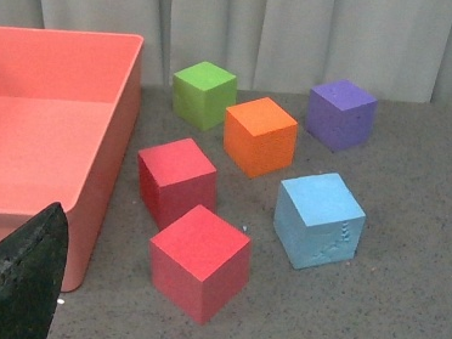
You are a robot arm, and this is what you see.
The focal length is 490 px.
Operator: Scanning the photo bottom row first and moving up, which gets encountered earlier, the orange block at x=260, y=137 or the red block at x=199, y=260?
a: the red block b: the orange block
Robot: a: the red block
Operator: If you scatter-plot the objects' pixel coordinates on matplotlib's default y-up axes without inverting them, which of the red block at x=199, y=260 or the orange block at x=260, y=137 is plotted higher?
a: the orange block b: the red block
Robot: b: the red block
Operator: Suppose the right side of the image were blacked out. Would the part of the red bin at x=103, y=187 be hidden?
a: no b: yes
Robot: a: no
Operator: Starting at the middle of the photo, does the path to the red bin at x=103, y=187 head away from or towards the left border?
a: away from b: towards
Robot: b: towards
